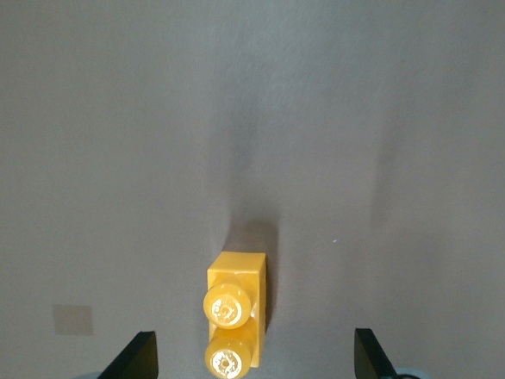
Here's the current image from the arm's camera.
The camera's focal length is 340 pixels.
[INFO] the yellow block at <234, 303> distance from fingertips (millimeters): 23
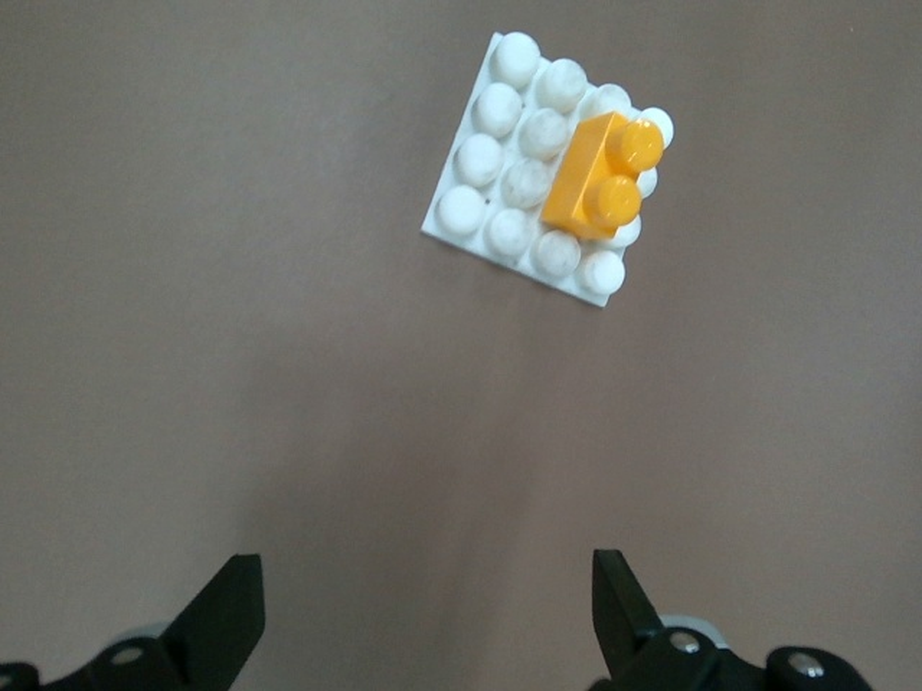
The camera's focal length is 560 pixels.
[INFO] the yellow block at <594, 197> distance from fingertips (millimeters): 215
